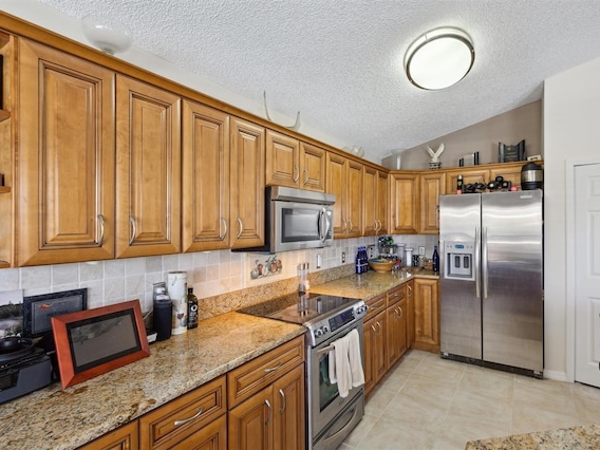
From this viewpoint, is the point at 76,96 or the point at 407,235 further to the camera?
the point at 407,235

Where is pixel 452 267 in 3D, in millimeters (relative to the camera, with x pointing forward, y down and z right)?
(3727, 482, 1720)

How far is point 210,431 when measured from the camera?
1.46m

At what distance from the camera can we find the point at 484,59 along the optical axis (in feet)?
9.44

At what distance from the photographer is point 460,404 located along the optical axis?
2908mm

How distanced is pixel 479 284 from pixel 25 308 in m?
3.79

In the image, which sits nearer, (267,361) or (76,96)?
(76,96)

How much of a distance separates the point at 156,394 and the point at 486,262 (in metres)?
3.41

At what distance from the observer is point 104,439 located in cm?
108

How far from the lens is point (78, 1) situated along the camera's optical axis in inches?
60.6

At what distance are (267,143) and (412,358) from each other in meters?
3.05

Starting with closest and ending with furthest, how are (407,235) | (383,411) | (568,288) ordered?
(383,411), (568,288), (407,235)

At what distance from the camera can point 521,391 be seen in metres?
3.12

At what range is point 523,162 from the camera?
12.1ft

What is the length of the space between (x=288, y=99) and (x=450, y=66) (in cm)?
138

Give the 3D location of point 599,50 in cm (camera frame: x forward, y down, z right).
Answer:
(305, -162, 277)

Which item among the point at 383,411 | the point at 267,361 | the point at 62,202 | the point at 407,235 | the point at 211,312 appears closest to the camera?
the point at 62,202

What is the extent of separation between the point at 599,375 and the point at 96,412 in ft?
13.7

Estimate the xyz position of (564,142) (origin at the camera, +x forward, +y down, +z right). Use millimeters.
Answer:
(3333, -837, 2670)

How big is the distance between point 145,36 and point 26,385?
68.6 inches

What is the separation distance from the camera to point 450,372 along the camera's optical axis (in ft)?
11.5

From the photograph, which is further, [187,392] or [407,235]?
[407,235]

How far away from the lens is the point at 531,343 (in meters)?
3.37
